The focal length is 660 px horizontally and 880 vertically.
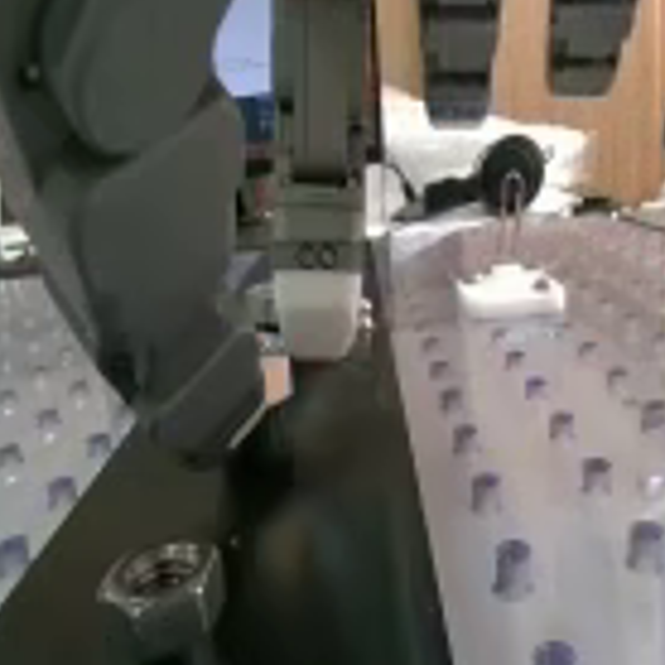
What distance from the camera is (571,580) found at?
0.356 ft

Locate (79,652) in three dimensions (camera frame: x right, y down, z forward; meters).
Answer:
(-0.036, 0.035, 0.100)

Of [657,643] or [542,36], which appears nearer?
[657,643]

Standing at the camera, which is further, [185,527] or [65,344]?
[65,344]

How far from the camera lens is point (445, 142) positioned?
1149 mm

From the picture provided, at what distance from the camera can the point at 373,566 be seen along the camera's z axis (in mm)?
108

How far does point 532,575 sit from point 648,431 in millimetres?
60

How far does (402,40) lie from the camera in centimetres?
274.6

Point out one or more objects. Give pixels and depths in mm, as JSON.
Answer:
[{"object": "nut", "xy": [166, 590], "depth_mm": 81}]

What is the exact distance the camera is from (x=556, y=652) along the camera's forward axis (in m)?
0.10

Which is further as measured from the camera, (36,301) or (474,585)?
(36,301)

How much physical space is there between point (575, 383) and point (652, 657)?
10.0 centimetres

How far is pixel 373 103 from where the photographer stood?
108.2 centimetres

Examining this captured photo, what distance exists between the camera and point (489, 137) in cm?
115.6

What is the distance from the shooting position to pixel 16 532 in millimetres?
154

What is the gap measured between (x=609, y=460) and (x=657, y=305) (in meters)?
0.12

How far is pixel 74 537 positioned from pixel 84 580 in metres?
0.01

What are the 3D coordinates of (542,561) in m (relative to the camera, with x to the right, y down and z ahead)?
(0.038, 0.031, 0.115)
